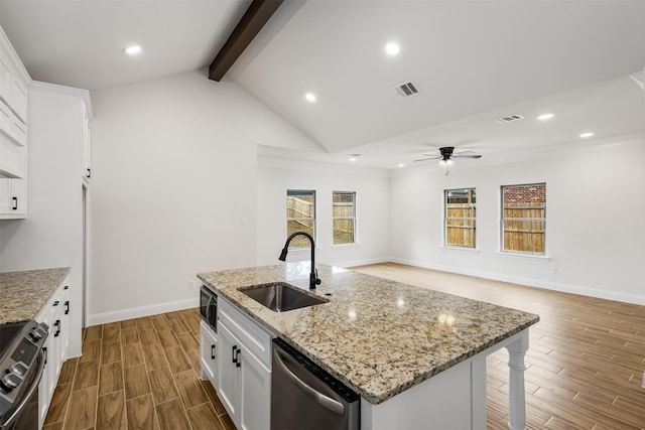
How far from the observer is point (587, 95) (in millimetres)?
3166

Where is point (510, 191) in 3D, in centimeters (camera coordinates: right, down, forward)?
(380, -47, 630)

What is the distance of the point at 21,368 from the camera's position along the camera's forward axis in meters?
1.20

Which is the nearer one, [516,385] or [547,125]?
[516,385]

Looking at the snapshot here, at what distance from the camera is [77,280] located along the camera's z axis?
9.48ft

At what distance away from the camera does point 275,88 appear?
460cm

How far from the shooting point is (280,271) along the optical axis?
2.60 m

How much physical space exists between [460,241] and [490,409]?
5457 mm

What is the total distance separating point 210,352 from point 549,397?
2.60 m

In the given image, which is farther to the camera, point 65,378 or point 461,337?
point 65,378

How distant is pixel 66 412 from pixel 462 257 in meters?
6.98

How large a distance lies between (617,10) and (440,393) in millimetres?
2902

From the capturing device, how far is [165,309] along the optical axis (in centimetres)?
429

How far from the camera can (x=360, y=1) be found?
2.89m

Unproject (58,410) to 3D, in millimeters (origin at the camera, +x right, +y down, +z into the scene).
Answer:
(-1858, 1378, 2201)

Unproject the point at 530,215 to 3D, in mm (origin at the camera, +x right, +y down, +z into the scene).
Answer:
(3999, 0, 6000)

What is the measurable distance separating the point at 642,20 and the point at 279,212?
562 centimetres

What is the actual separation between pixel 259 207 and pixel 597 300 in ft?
19.7

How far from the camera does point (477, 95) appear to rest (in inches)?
134

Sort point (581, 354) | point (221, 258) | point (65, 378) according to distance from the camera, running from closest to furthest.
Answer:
point (65, 378)
point (581, 354)
point (221, 258)

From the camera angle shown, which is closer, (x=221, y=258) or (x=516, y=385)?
(x=516, y=385)

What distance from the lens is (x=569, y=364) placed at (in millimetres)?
2895

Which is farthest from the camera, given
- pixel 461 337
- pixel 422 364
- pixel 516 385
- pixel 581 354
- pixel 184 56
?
pixel 184 56
